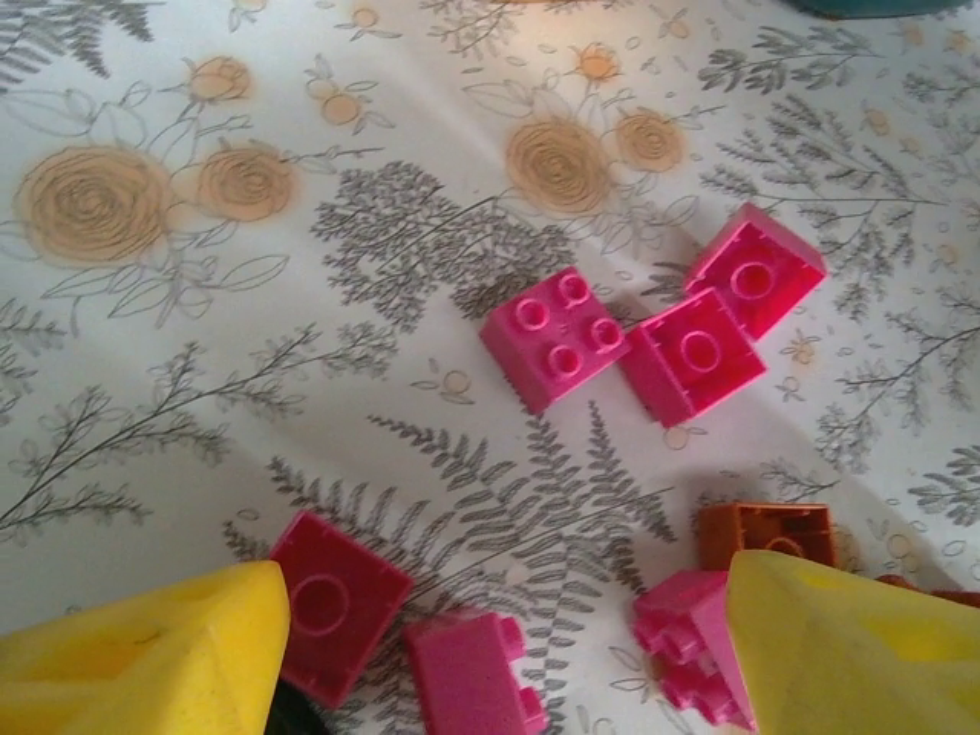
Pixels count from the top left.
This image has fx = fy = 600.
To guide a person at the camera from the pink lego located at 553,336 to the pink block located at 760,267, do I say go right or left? Right.
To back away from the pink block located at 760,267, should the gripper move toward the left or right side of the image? Left.
